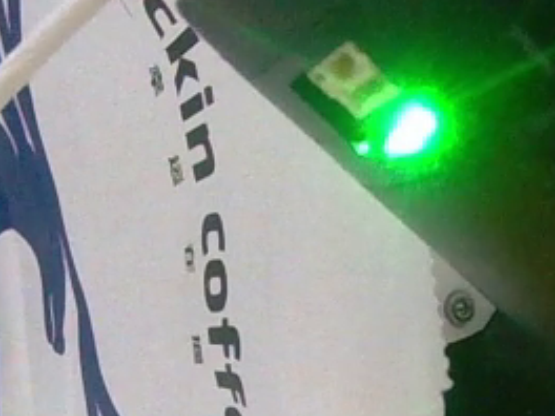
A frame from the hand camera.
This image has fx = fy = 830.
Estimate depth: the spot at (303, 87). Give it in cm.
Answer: The depth of the spot at (303, 87) is 5.5 centimetres.
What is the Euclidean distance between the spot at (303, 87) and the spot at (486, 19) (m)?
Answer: In the real scene, the spot at (303, 87) and the spot at (486, 19) are separated by 0.015 metres, point to point.
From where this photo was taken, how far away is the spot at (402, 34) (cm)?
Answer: From the viewpoint of this photo, the spot at (402, 34) is 4.8 centimetres away.
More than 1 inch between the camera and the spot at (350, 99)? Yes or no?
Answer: yes
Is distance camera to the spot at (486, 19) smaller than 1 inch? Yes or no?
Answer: no
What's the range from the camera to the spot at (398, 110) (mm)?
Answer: The spot at (398, 110) lies at roughly 51 millimetres from the camera.
